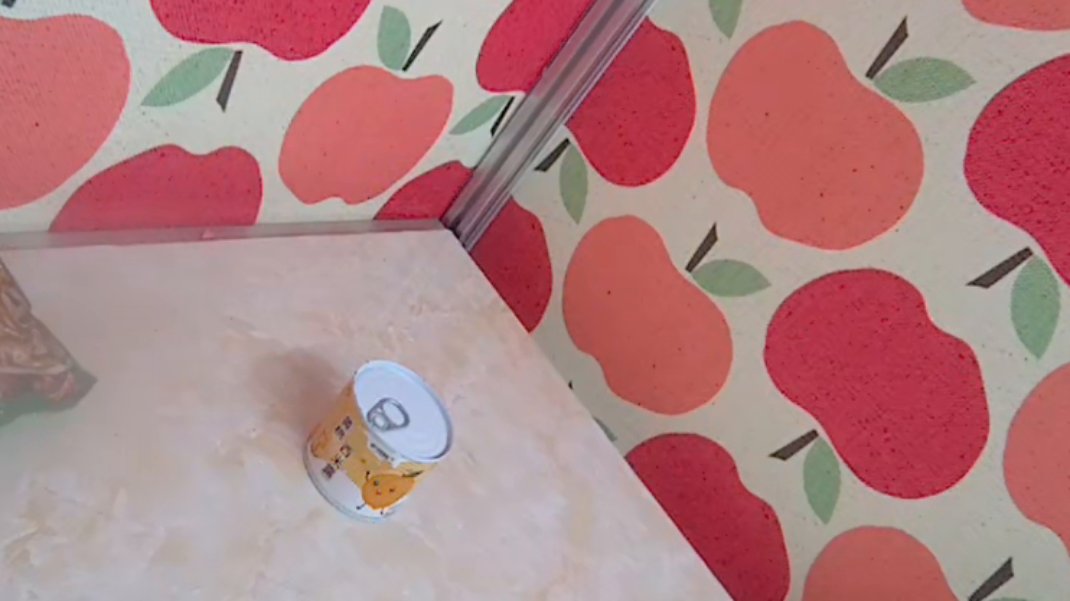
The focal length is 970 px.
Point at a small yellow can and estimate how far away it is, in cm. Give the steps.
Pixel: (378, 438)
Endpoints: (323, 494), (427, 386)
Apparent span = √((427 - 323)² + (494 - 386)²) = 150 px
True span ≈ 9.1 cm
Depth = focal length · true span / apparent span = 970 · 9.1 / 150 = 58.8 cm
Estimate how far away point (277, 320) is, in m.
0.69
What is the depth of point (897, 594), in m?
0.80
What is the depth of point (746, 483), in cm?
86.3
